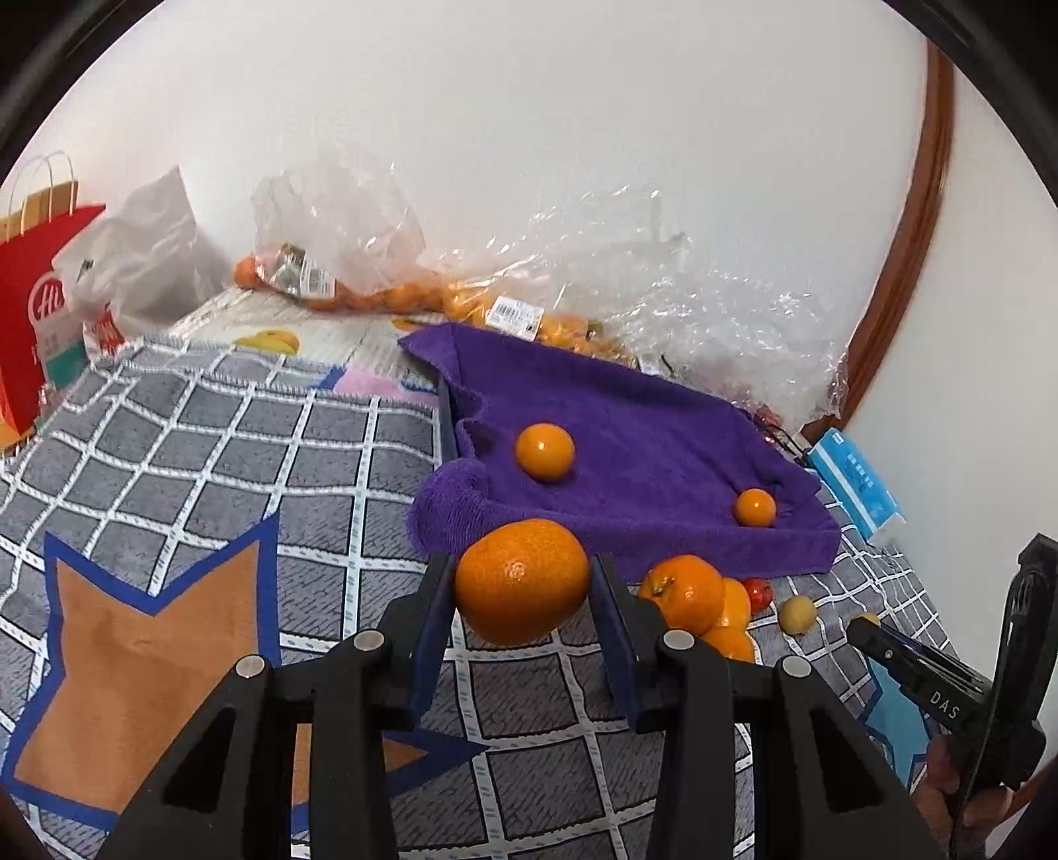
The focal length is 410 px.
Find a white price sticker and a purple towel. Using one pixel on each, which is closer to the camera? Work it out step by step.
White price sticker: pixel (516, 317), depth ≈ 40.9 cm
Purple towel: pixel (666, 458), depth ≈ 32.3 cm
Compare the depths: 32.3 < 40.9
Closer: purple towel
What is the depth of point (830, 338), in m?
0.568
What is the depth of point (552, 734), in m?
0.123
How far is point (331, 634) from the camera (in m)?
0.127
